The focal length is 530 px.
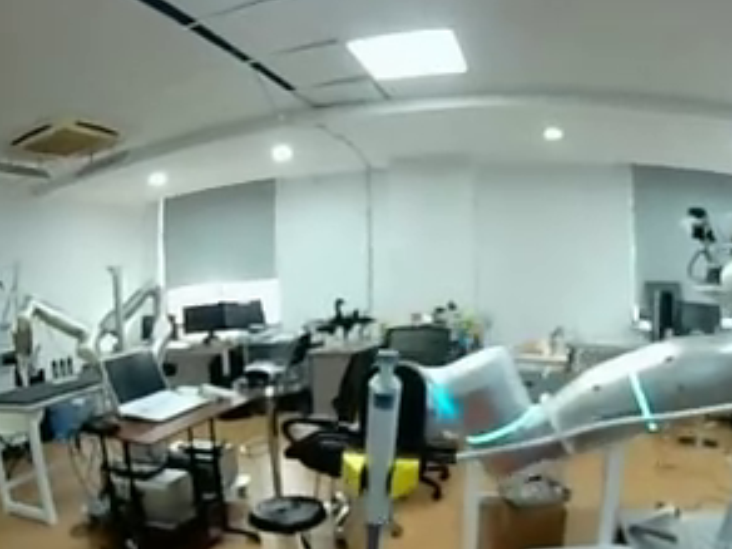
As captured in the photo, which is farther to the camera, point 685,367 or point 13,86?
point 13,86

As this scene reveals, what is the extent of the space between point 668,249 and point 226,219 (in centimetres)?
478.7

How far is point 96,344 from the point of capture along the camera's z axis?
2576mm

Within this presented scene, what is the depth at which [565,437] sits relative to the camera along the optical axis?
561mm

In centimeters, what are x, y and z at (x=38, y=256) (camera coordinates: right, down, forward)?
(-331.9, -39.4, 474.0)

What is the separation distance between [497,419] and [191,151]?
4.330 m

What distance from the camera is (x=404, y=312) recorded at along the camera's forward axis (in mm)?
5275

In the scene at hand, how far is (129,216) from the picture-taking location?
19.977ft

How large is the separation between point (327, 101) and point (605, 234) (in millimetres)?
2941

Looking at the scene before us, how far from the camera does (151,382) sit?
2323mm

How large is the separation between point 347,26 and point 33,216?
3872 mm

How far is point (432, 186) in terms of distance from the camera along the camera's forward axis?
524.9cm

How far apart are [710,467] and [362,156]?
4.098 meters

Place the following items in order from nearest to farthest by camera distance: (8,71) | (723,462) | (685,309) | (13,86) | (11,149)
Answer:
(8,71)
(13,86)
(723,462)
(11,149)
(685,309)

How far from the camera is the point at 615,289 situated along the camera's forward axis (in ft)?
15.959

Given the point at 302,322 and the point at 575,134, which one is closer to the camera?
the point at 575,134

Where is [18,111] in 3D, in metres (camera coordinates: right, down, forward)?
(-2.304, -1.272, 2.943)

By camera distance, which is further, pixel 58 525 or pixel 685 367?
pixel 58 525

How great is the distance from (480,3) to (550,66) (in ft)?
2.953

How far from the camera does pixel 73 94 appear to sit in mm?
2956

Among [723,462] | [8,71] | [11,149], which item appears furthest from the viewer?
[11,149]

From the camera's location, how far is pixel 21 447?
383.4 centimetres

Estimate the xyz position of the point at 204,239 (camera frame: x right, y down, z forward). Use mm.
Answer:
(-1916, -486, 6195)
